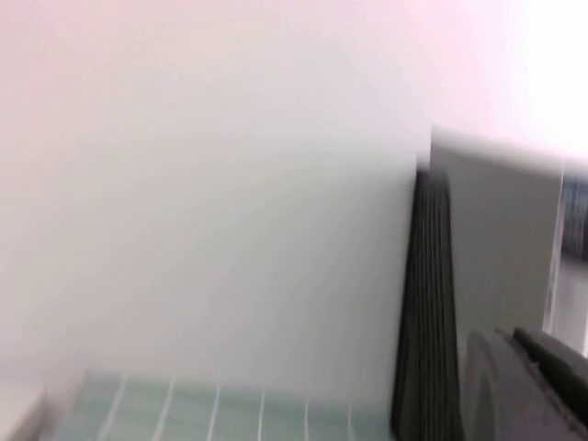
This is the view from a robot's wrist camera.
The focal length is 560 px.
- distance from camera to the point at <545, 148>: 58.5 centimetres.
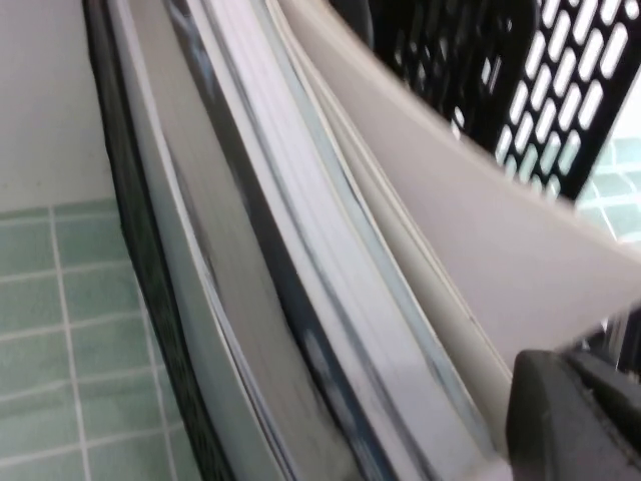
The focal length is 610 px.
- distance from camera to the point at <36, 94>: 34.2 centimetres.
